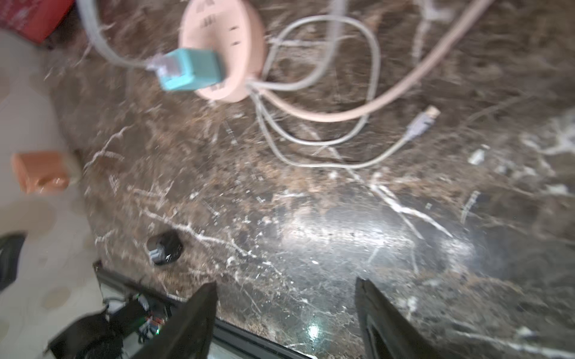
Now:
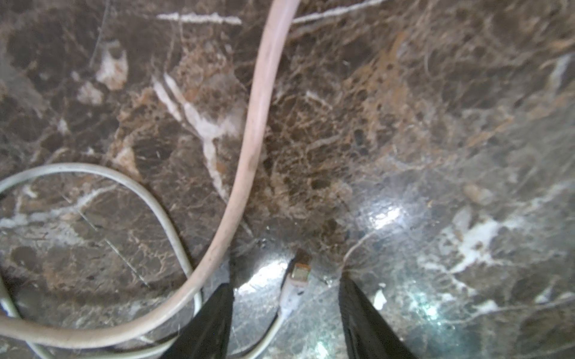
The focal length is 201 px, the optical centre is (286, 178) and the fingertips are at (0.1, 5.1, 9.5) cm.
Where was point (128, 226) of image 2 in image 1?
[350, 61]
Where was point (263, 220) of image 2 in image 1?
[430, 78]
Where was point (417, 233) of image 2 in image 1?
[529, 115]
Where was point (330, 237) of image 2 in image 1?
[468, 101]
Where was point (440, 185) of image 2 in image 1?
[566, 85]
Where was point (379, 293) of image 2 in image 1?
[478, 151]
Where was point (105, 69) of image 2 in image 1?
out of view
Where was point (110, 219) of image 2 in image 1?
[342, 54]
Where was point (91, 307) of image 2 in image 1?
[299, 105]
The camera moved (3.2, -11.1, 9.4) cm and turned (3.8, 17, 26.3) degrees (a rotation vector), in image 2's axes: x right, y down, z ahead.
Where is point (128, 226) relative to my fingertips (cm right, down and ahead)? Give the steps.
In image 1: (350, 61)
Lens distortion: small, but non-square pixels can throw off triangulation
Estimated depth ≈ 9.7 cm
Right of the camera = (x - centre x) · depth / focal length = (128 - 286) · 9.7 / 201 = -7.6 cm
Down from the camera = (y - centre y) · depth / focal length = (226 - 178) · 9.7 / 201 = 2.3 cm
From the fingertips = (right, down, depth) - fingertips = (-7.6, 2.3, 9.7) - (0.1, 5.1, 9.5) = (-7.7, -2.8, 0.2) cm
Is that point where the fingertips would close? no
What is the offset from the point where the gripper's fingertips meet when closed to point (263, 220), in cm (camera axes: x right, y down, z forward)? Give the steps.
In image 1: (430, 78)
Lens distortion: small, but non-square pixels can throw off triangulation
Estimated depth ≈ 9.0 cm
Right of the camera = (x - centre x) · depth / focal length = (263 - 286) · 9.0 / 201 = -1.0 cm
Down from the camera = (y - centre y) · depth / focal length = (220 - 178) · 9.0 / 201 = 1.9 cm
From the fingertips = (right, down, depth) - fingertips = (-1.0, 1.9, 9.0) - (0.1, 5.1, 9.5) = (-1.1, -3.2, -0.5) cm
Is that point where the fingertips would close? no
